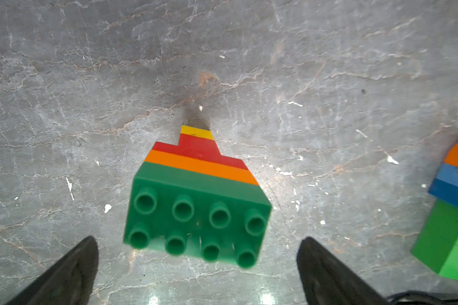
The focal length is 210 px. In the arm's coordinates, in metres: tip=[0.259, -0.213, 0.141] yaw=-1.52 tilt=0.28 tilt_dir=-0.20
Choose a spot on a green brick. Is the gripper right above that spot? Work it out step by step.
Green brick: at (175, 192)
Going straight down, the gripper lands at: (199, 244)
Offset right in the picture ≈ -0.010 m
Offset up in the picture ≈ 0.026 m
Picture right, in the arm's axes = (cos(yaw), sin(yaw)) = (cos(-1.52), sin(-1.52)) = (0.051, -0.999)
Picture up, in the arm's axes = (-sin(yaw), cos(yaw)) = (0.999, 0.051)
Move = offset right * picture right + offset up * picture up = -0.010 * (0.051, -0.999) + 0.026 * (0.999, 0.051) = (0.025, 0.011) m
Goal = tip + move = (0.259, -0.213) + (0.025, 0.011) = (0.284, -0.202) m
Distance to move = sqrt(0.025^2 + 0.011^2) = 0.027 m
Lined up (within 0.02 m)? 0.027 >= 0.02, so no
